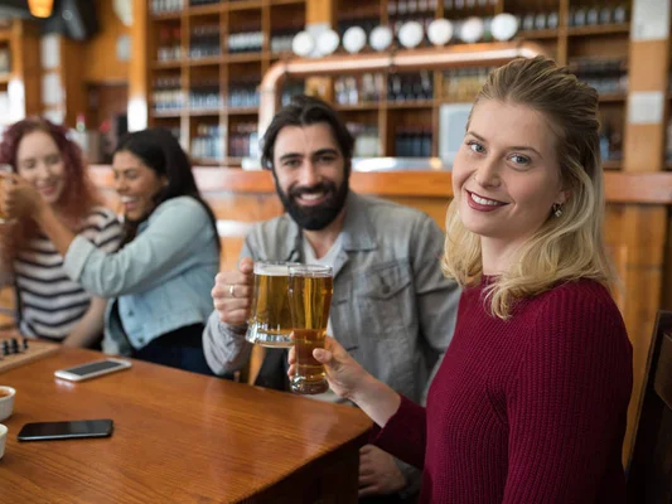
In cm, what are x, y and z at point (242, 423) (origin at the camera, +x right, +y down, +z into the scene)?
(-16, 29, 107)

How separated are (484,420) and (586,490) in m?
0.16

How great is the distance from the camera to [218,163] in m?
6.79

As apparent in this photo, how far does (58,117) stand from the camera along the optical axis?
769 cm

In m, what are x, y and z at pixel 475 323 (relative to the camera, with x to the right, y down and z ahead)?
(0.22, 0.11, 1.03)

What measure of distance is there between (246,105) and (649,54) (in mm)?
3704

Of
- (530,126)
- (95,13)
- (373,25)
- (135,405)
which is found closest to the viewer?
(530,126)

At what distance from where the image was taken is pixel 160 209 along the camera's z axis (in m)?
1.92

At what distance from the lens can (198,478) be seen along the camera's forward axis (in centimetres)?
86

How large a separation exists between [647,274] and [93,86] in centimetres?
721

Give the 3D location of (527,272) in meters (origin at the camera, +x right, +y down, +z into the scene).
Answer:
(0.28, 0.03, 0.94)

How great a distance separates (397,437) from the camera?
4.00ft

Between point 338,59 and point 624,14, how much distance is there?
3.21 metres

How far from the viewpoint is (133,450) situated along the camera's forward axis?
0.94 m

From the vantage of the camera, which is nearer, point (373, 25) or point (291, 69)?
point (291, 69)

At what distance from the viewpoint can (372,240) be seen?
1667mm

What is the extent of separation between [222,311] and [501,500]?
0.63m

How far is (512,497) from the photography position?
33.9 inches

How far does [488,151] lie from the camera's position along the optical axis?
97 cm

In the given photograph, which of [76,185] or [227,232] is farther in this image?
[227,232]

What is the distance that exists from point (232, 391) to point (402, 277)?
580 millimetres

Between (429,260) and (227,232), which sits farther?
(227,232)

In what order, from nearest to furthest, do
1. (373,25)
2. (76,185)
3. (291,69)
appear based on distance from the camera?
(76,185) < (291,69) < (373,25)
